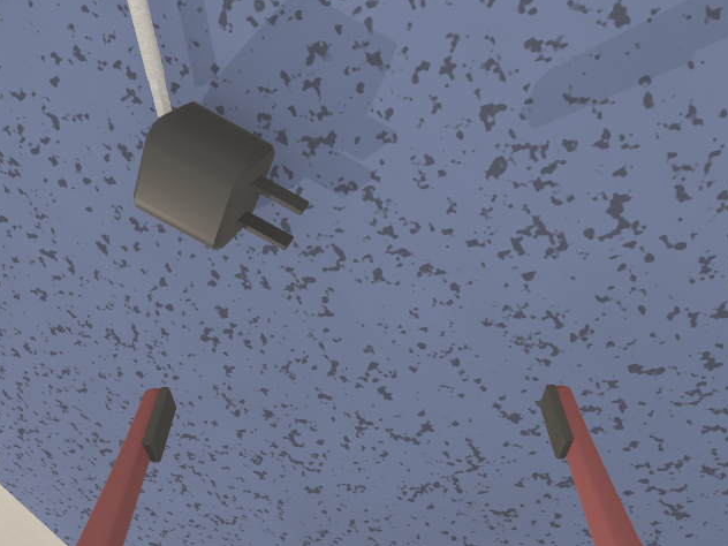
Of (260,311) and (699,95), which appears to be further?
(260,311)

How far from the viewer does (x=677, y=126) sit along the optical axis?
12.6 centimetres

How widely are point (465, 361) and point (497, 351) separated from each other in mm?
11

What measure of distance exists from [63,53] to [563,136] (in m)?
0.14

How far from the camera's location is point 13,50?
16.0cm

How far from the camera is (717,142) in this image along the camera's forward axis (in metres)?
0.13

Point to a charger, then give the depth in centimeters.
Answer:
(210,177), 13.6 centimeters

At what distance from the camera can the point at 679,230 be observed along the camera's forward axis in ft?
0.45

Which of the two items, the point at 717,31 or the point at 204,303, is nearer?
the point at 717,31

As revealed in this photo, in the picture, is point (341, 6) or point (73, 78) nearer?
point (341, 6)

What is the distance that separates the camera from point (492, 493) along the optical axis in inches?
8.12

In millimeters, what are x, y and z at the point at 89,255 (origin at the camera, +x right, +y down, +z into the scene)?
(-98, -6, 195)

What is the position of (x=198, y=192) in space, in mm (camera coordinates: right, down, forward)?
(-42, -20, 139)

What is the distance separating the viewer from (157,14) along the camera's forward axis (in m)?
0.14

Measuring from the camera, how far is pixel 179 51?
147mm

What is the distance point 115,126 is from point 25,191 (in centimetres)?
5.0

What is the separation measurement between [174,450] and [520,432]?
5.99 inches

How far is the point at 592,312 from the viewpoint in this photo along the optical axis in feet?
0.51
